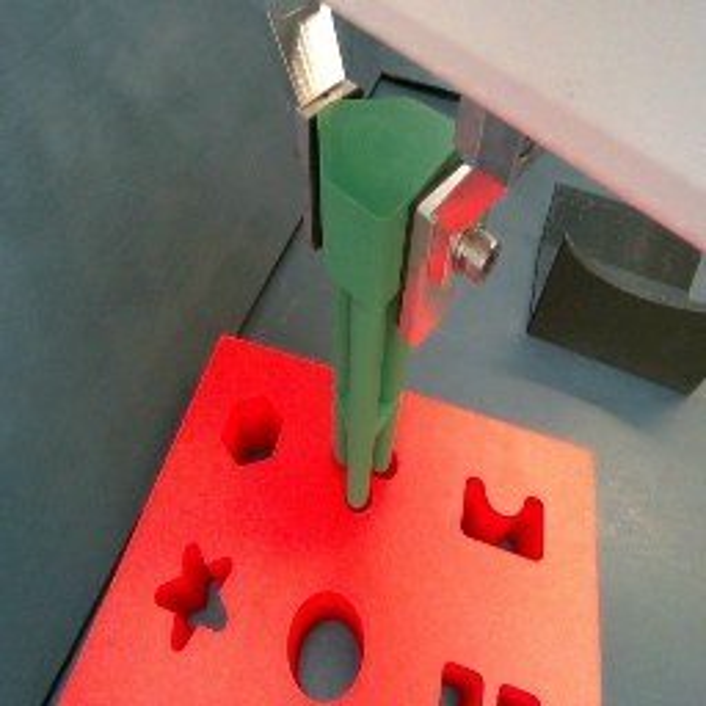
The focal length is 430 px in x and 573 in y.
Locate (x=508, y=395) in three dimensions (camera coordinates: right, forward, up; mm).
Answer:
(120, 315, -22)

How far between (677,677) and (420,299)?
240mm

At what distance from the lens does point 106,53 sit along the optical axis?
286 mm

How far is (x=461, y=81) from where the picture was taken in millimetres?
74

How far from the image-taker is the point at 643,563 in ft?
0.86

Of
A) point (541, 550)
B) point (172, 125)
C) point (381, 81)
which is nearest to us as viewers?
point (541, 550)

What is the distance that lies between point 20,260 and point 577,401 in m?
0.37

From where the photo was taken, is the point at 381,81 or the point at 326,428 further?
the point at 381,81

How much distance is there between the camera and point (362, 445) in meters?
0.18

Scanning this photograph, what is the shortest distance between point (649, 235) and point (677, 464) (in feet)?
0.48

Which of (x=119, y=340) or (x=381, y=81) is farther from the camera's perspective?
(x=381, y=81)

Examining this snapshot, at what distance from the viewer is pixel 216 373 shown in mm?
266

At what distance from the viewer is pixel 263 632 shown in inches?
7.90

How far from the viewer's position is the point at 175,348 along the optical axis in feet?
0.98

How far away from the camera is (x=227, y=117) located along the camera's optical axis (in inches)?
13.68

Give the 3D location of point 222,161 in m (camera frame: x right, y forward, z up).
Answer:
(-0.097, 0.340, 0.115)

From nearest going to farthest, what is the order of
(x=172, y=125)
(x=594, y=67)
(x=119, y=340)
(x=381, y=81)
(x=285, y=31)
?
1. (x=594, y=67)
2. (x=285, y=31)
3. (x=119, y=340)
4. (x=172, y=125)
5. (x=381, y=81)

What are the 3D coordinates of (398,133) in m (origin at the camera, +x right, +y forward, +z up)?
(0.016, 0.127, 0.049)

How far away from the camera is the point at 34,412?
238mm

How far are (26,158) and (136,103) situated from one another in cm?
7.8

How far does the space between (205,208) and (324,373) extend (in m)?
0.14

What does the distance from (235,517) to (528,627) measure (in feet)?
0.49

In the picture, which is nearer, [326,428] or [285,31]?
[285,31]
